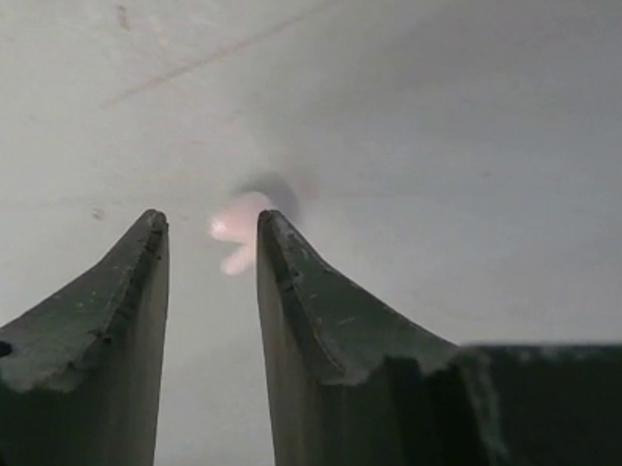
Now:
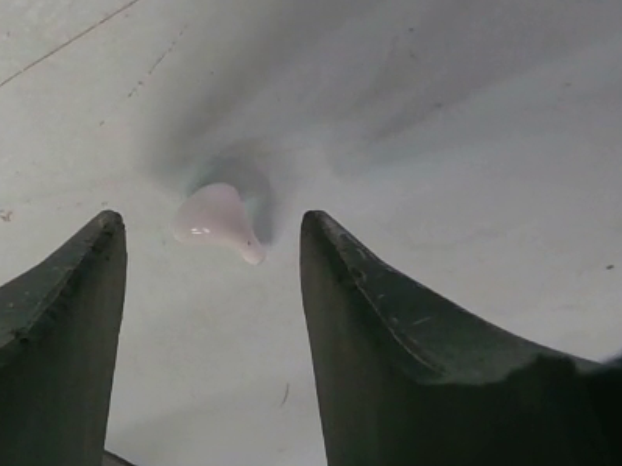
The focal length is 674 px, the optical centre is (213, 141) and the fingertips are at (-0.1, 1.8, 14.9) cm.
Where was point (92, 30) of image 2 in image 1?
[209, 61]
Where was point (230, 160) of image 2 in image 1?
[291, 192]
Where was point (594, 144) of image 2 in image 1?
[621, 236]
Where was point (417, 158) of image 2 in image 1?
[453, 218]
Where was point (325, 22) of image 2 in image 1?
[392, 82]
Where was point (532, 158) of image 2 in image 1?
[561, 239]
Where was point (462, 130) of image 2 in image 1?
[497, 198]
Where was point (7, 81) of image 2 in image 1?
[131, 93]
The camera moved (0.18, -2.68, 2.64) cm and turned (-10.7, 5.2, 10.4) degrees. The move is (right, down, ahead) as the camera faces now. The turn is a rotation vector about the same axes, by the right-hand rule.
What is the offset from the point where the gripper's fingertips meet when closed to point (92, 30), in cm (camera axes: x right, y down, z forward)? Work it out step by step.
In image 1: (209, 61)
Lens distortion: small
With the camera's turn undone = (209, 61) rotated by (10.7, -5.2, -10.4) degrees = (119, -63)
Parallax in y = -63 - 30 = -93 px
Pixels from centre = -63 - 141 = -204 px
Depth = (focal length · move down - pixels from centre · move ahead) / parallax = (674 · (-2.68) - (-204) · 2.64) / (-93) = (-1806.32 - (-538.56)) / (-93) = -1267.76 / (-93) = 13.6 cm
Right of the camera = (x - centre x) · depth / focal length = (92 - 213) · 13.6 / 674 = -2.4 cm
Down from the camera = (y - centre y) · depth / focal length = (30 - 141) · 13.6 / 674 = -2.2 cm
Offset = (right, down, depth) - fingertips = (-2.4, -2.2, 13.6) - (-0.1, 1.8, 14.9) = (-2.3, -4.0, -1.3) cm
If I closed now, would that point be between the fingertips? no
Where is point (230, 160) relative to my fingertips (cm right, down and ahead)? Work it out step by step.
In image 1: (291, 192)
Lens distortion: small
With the camera's turn undone = (291, 192) rotated by (10.7, -5.2, -10.4) degrees = (226, 57)
Parallax in y = 57 - 160 = -103 px
Pixels from centre = 57 - 141 = -84 px
Depth = (focal length · move down - pixels from centre · move ahead) / parallax = (674 · (-2.68) - (-84) · 2.64) / (-103) = (-1806.32 - (-221.76)) / (-103) = -1584.56 / (-103) = 15.4 cm
Right of the camera = (x - centre x) · depth / focal length = (230 - 213) · 15.4 / 674 = 0.4 cm
Down from the camera = (y - centre y) · depth / focal length = (160 - 141) · 15.4 / 674 = 0.4 cm
Offset = (right, down, depth) - fingertips = (0.4, 0.4, 15.4) - (-0.1, 1.8, 14.9) = (0.5, -1.4, 0.5) cm
If I closed now, would that point be between the fingertips? maybe
